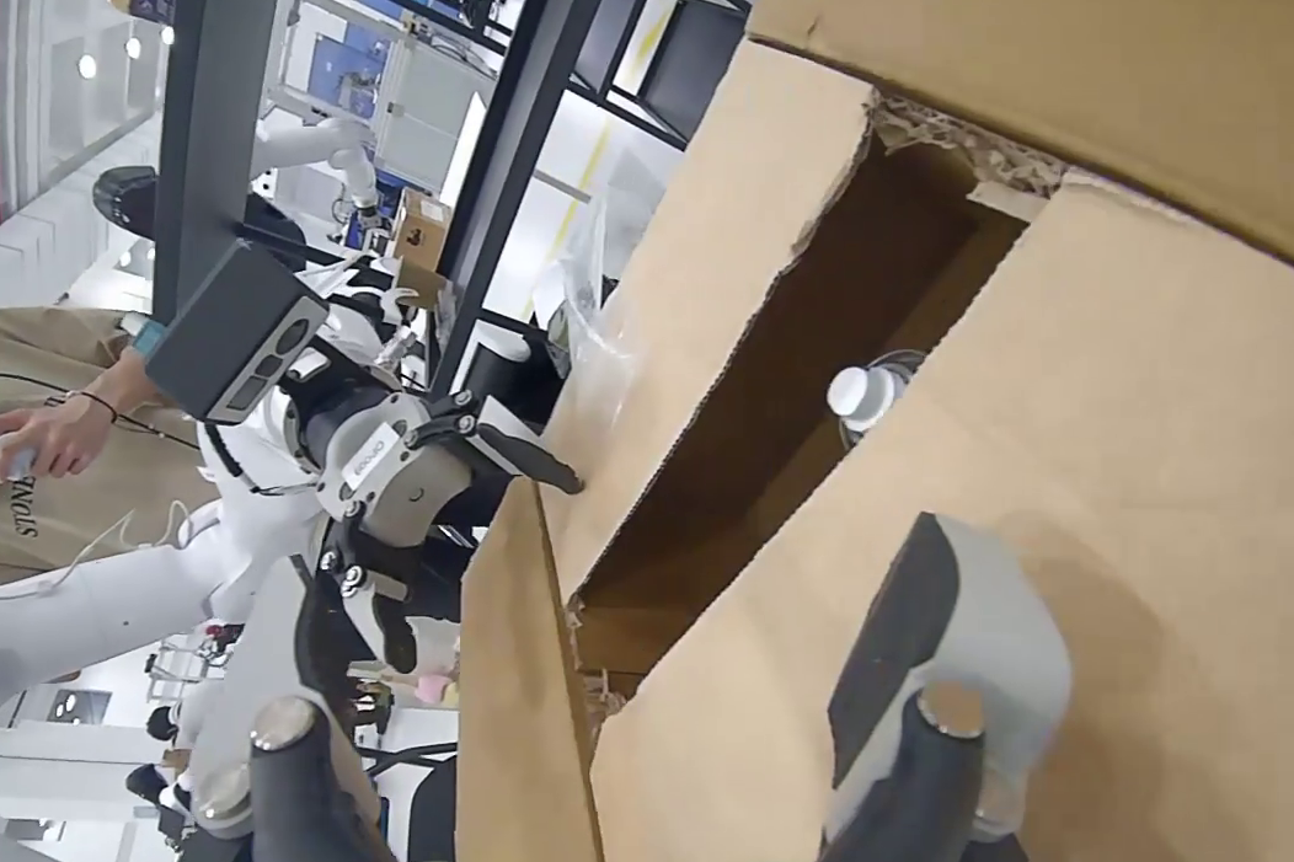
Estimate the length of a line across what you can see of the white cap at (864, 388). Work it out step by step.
Actual size ≈ 2.2 cm
Opposite edges: (841, 420), (881, 367)
Apparent size = sqrt((881 - 841)^2 + (420 - 367)^2) = 66 px
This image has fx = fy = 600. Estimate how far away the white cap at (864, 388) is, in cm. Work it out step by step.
Depth = focal length * actual size / apparent size = 600 * 2.2 / 66 = 20.0 cm
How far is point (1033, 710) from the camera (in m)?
0.074
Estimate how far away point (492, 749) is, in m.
0.292
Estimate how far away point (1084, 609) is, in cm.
10.1
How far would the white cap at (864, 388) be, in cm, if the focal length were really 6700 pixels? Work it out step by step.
Depth = focal length * actual size / apparent size = 6700 * 2.2 / 66 = 223.3 cm
